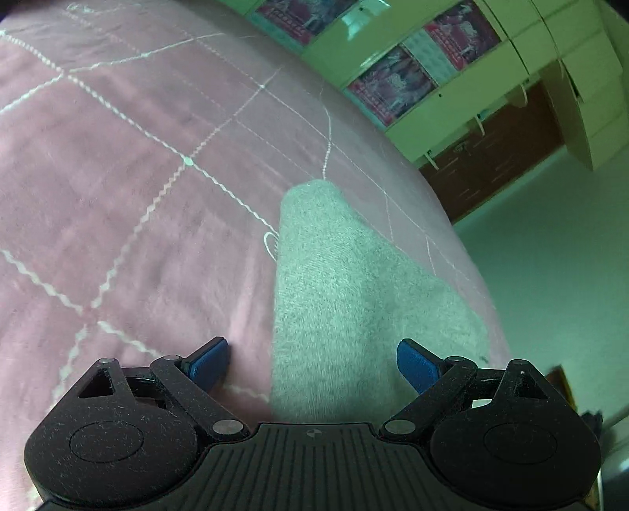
What's the camera depth reading for the pink bedspread at x=117, y=196?
5.2 in.
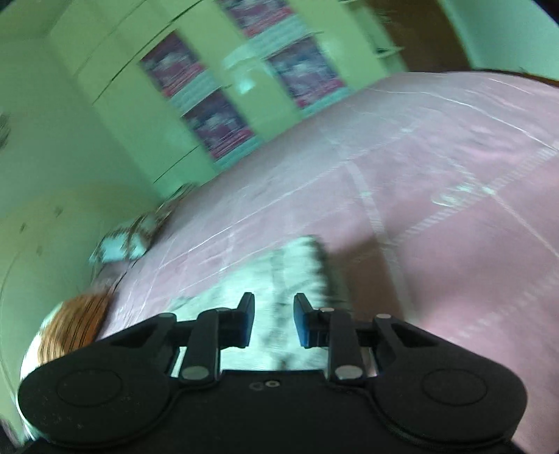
What's the camera depth reading for the surface at x=64, y=232?
50.6 in.
